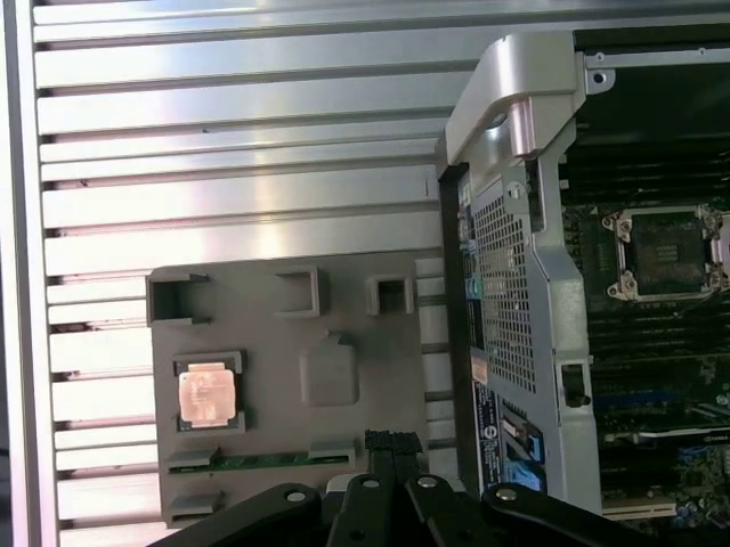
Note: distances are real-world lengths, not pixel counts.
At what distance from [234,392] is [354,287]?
4.90 inches

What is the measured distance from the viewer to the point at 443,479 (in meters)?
0.115

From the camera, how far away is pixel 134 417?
36.7cm

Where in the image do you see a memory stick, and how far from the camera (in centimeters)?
(274, 460), 35.1 centimeters

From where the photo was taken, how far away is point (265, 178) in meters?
0.377

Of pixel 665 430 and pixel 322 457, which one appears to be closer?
pixel 665 430

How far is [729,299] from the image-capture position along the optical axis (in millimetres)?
362

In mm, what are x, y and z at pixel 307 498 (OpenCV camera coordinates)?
(-13, 51, 105)

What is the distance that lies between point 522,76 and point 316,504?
0.665 feet

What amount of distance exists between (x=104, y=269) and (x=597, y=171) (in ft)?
1.352

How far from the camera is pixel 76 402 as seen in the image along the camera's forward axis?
0.366 meters

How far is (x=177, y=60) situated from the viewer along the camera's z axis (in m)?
0.378

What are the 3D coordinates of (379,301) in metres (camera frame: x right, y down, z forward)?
(0.011, 0.016, 0.333)

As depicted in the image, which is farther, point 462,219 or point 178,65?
point 178,65

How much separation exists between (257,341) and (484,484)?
0.213 meters

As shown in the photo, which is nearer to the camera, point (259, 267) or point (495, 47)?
point (495, 47)

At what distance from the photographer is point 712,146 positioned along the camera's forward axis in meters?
0.365

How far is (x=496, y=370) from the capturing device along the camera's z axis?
0.295 m
